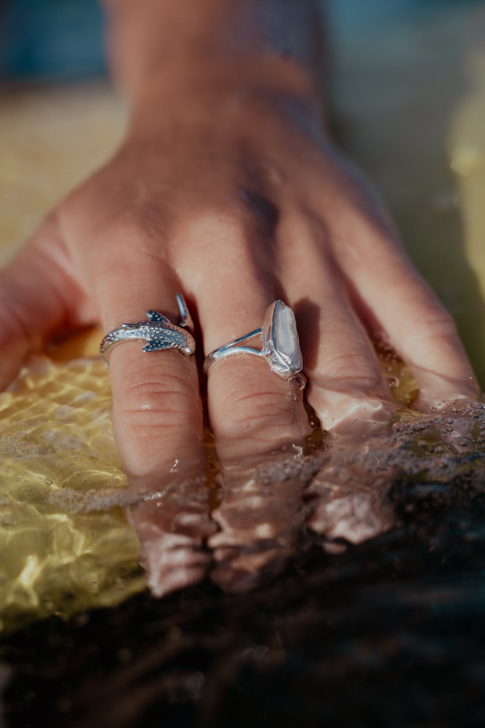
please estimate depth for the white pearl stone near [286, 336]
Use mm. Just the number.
158
